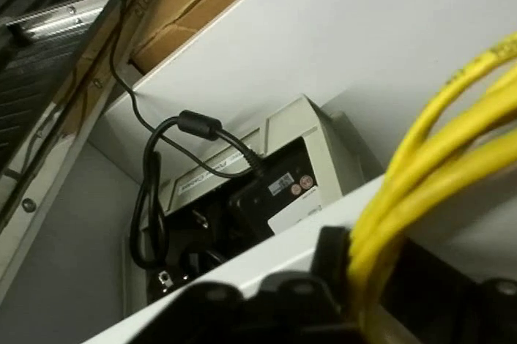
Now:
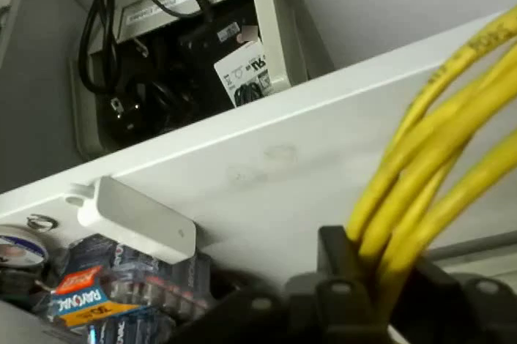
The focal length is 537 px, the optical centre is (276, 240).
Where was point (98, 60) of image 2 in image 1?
[148, 234]
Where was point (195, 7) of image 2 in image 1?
[245, 165]
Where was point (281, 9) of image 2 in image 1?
[339, 154]
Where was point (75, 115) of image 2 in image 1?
[124, 295]
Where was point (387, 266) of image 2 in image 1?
moved
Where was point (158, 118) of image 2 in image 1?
hidden
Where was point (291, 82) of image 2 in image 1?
hidden
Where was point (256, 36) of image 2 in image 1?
[313, 185]
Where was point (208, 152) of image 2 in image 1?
hidden
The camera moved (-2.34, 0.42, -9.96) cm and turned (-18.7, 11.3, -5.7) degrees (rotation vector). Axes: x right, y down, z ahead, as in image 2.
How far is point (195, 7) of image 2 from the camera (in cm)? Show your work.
In image 1: (245, 165)
Lens distortion: small
Without the rotation = (245, 165) rotated by (18.7, -11.3, 5.7) degrees = (144, -45)
Parallax in y = -45 - 7 = -52 px
Pixels from centre = -45 - 240 = -285 px
Depth = (focal length * move down - pixels from centre * move ahead) / parallax = (537 * 0.42 - (-285) * (-9.96)) / (-52) = (225.54 - 2838.6) / (-52) = -2613.06 / (-52) = 50.3 cm
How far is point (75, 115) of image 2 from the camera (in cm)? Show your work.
In image 1: (124, 295)
Lens distortion: small
Without the rotation = (124, 295) rotated by (18.7, -11.3, 5.7) degrees = (-2, 91)
Parallax in x = -2 - 75 = -77 px
Pixels from centre = -2 - 276 = -278 px
Depth = (focal length * move right - pixels from centre * move ahead) / parallax = (537 * (-2.34) - (-278) * (-9.96)) / (-77) = (-1256.58 - 2768.88) / (-77) = -4025.46 / (-77) = 52.3 cm
